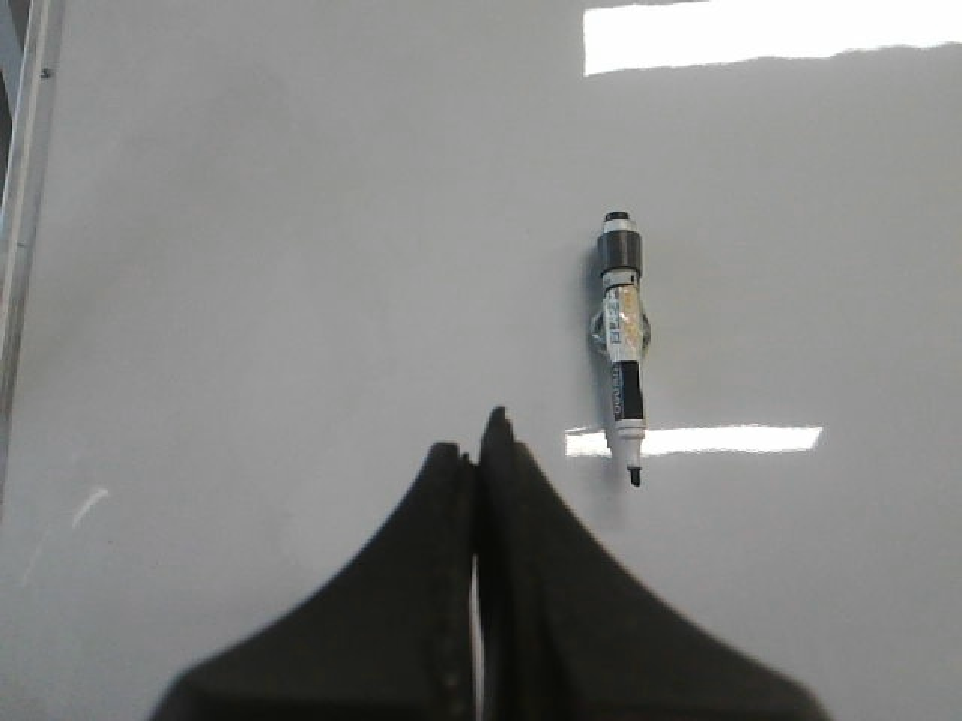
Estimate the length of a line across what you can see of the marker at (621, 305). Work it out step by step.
Actual size ≈ 12.9 cm
Edges: (618, 212), (627, 469)
Apparent size = √((627 − 618)² + (469 − 212)²) = 257 px
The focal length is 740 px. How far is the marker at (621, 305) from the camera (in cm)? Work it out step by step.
Depth = focal length × actual size / apparent size = 740 × 12.9 / 257 = 37.1 cm
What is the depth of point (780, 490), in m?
0.362
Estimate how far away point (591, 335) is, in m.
0.384
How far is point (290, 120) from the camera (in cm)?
42.9
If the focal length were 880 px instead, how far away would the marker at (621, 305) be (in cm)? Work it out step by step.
Depth = focal length × actual size / apparent size = 880 × 12.9 / 257 = 44.2 cm
